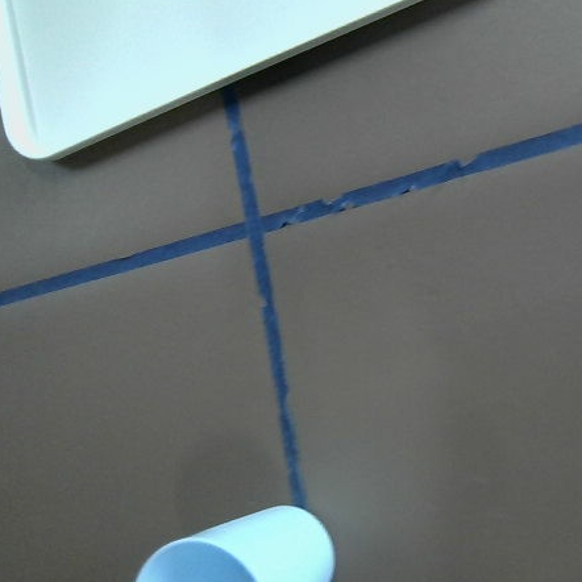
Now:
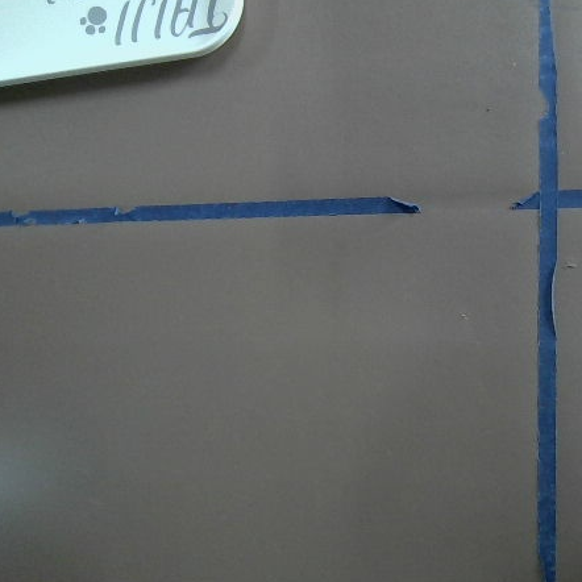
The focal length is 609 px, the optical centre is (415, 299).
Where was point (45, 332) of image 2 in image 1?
[391, 327]
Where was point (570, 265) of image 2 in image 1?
out of view
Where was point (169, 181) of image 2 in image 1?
[511, 115]
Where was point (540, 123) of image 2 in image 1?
out of view
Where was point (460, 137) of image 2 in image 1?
out of view
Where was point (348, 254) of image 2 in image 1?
out of view
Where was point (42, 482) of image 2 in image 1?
[427, 503]
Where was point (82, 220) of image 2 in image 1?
[409, 189]
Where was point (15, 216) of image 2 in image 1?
[323, 205]
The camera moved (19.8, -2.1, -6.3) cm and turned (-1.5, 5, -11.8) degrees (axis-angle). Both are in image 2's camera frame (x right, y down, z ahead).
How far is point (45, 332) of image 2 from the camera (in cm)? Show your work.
Match in image 1: (391, 327)
Lens distortion: small
With the camera's turn undone = (391, 327) rotated by (1.5, -5, 11.8) degrees = (334, 300)
Parallax in x = 334 - 45 = 289 px
Pixels from centre = 334 - 415 = -81 px
Depth = (focal length · move right - pixels from centre · move ahead) / parallax = (609 · 19.8 - (-81) · (-6.3)) / 289 = (12058.2 - 510.3) / 289 = 11547.9 / 289 = 40.0 cm
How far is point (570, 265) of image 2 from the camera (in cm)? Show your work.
Match in image 1: out of view, so can't triangulate
Depth ≈ 33.4 cm
